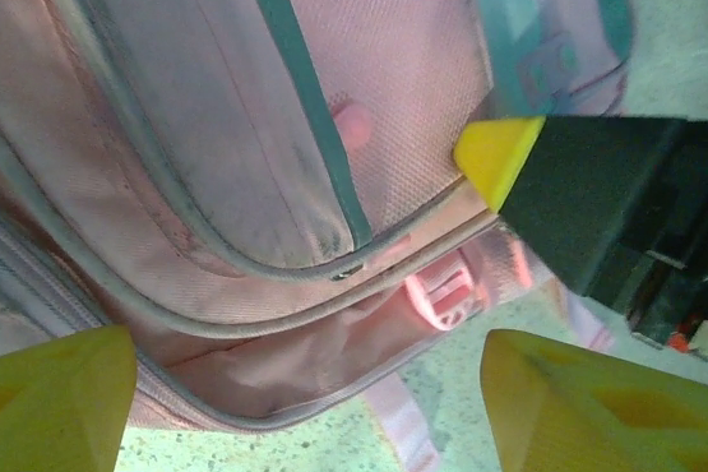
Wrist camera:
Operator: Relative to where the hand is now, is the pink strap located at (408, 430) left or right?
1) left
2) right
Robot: 2
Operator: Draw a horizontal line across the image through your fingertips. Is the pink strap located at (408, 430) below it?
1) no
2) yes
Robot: 2
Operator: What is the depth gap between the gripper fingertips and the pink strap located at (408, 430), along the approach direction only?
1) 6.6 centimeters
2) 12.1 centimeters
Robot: 2
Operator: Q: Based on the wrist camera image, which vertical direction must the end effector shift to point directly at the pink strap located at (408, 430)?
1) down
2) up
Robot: 1
